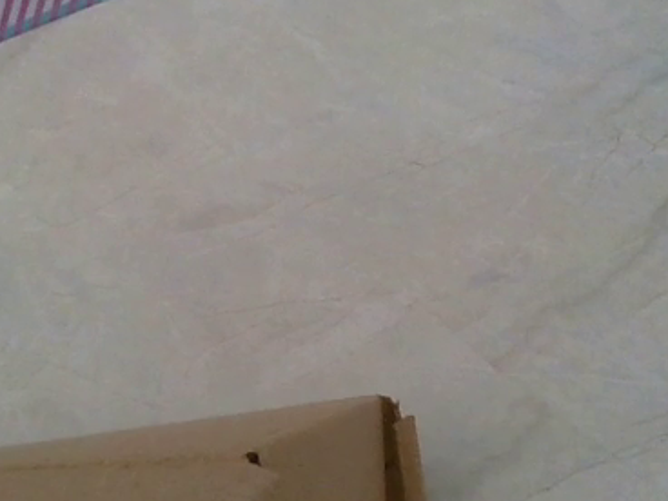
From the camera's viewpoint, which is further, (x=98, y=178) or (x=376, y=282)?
(x=98, y=178)

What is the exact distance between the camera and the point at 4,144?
14.43 inches

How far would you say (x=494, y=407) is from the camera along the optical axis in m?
0.236

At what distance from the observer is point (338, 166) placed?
30.8cm

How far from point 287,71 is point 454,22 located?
8.0cm

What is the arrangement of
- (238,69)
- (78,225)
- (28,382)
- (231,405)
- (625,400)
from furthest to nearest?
(238,69) → (78,225) → (28,382) → (231,405) → (625,400)

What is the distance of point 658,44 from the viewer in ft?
1.009

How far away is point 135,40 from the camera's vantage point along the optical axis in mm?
389

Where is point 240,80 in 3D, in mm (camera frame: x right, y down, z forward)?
(-46, -82, 352)

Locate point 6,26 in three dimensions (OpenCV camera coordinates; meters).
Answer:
(-0.206, -0.141, 0.442)

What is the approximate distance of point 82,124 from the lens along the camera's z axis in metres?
0.361

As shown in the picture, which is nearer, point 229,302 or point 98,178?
point 229,302

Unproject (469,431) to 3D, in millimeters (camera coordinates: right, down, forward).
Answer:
(44, 59, 233)

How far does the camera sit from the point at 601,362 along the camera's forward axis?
0.237m

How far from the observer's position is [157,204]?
1.047ft

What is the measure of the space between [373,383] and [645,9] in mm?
202

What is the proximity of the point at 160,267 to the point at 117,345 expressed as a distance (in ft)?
0.126

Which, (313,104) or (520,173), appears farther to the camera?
(313,104)

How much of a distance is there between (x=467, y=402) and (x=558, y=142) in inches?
4.52

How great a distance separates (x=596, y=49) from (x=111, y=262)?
22.5 cm

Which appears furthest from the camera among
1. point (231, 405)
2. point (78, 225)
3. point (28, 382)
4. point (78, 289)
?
point (78, 225)

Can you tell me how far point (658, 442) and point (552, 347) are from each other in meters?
0.043

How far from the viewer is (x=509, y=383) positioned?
23.9 centimetres
